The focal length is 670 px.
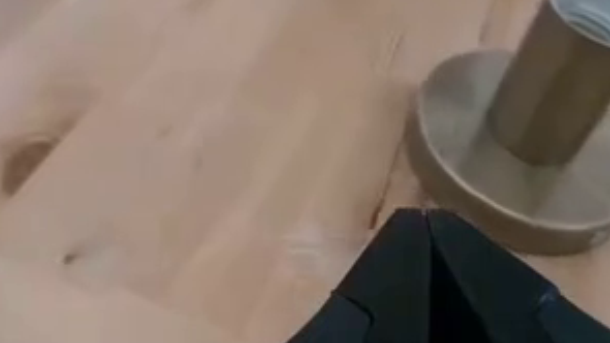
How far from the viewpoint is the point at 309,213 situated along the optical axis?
24.3 cm

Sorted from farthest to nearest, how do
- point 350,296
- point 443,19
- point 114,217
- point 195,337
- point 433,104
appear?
1. point 443,19
2. point 433,104
3. point 114,217
4. point 195,337
5. point 350,296

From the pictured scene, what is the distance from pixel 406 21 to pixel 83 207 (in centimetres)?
17.8

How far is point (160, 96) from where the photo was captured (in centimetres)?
26.8

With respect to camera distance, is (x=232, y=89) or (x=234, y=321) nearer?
(x=234, y=321)

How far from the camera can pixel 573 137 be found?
9.47 inches

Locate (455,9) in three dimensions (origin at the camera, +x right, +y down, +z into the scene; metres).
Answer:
(0.079, -0.085, 0.340)

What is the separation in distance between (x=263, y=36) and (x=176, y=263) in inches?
4.79

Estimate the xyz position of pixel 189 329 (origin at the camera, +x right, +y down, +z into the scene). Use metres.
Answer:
(-0.034, 0.047, 0.209)

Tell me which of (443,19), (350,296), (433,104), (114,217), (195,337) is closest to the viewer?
(350,296)

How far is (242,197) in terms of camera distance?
0.799 feet

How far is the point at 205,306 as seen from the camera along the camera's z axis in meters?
0.21

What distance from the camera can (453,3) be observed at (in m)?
0.34

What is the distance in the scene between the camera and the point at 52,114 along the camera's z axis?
25.5cm

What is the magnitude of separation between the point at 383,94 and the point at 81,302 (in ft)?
0.49

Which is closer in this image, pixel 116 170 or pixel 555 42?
pixel 555 42

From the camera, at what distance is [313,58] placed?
29.8cm

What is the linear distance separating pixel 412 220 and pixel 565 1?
0.16 m

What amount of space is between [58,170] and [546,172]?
0.18 meters

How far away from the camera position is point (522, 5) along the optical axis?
1.160ft

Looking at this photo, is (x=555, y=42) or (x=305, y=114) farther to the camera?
(x=305, y=114)

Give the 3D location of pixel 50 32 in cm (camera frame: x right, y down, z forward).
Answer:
(-10.4, -5.8, 28.2)

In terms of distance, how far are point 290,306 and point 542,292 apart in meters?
0.15
